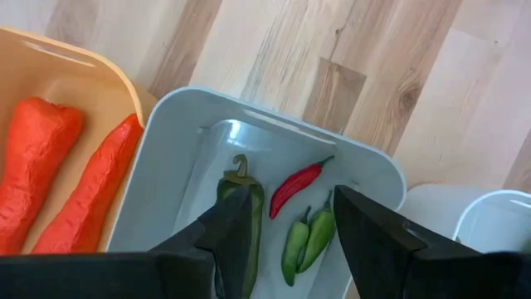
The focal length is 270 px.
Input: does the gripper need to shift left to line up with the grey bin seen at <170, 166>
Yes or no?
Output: yes
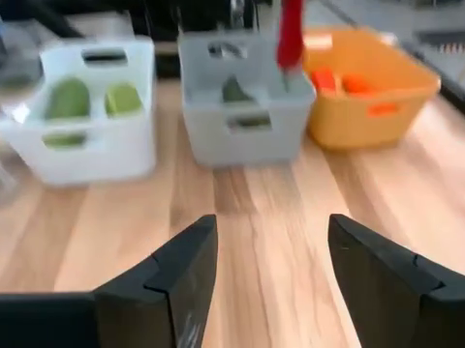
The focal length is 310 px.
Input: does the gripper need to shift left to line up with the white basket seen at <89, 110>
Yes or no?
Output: yes
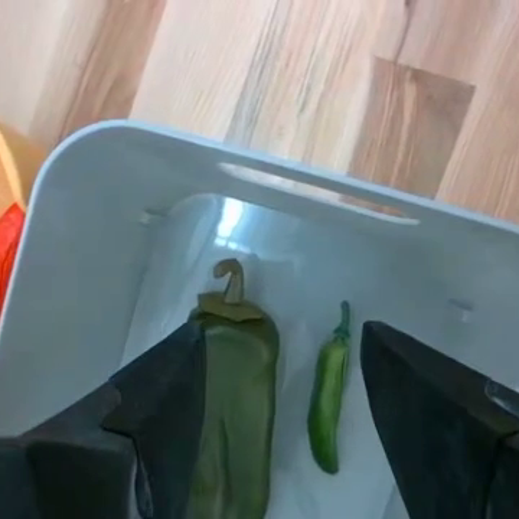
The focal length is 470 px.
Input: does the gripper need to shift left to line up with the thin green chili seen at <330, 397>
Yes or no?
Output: no
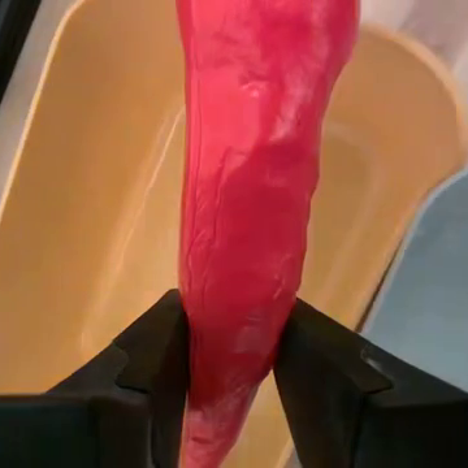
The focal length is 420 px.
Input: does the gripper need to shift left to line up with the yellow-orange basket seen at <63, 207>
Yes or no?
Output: yes
